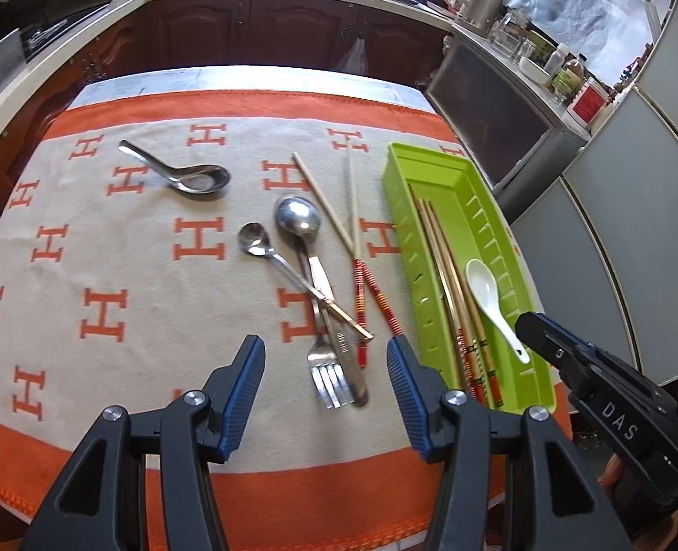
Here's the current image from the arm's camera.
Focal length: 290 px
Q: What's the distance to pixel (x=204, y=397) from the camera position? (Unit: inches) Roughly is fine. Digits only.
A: 3
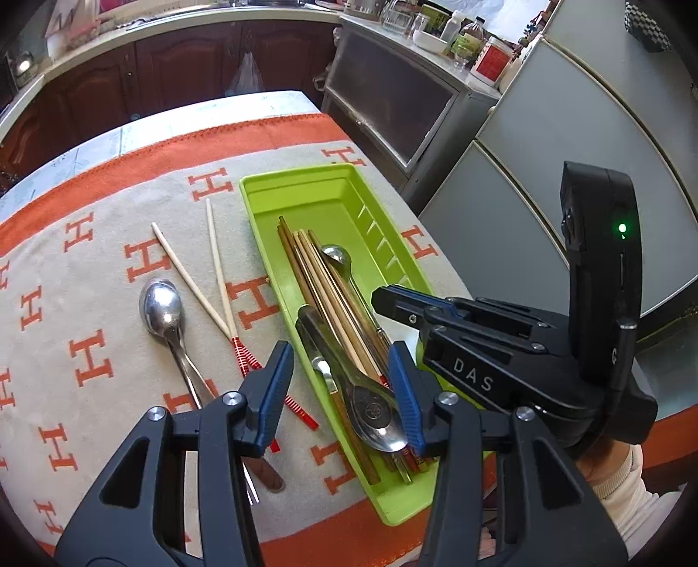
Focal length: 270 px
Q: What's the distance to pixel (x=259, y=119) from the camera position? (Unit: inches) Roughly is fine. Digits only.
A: 13
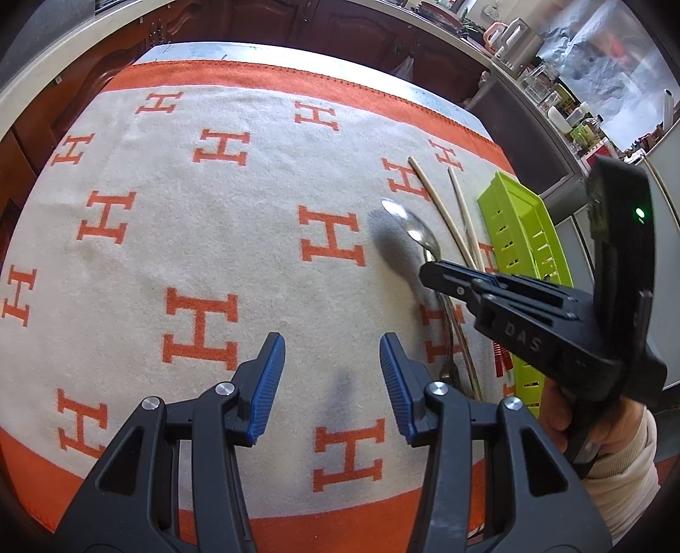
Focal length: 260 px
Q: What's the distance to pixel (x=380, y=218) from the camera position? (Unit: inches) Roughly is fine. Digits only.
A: 8
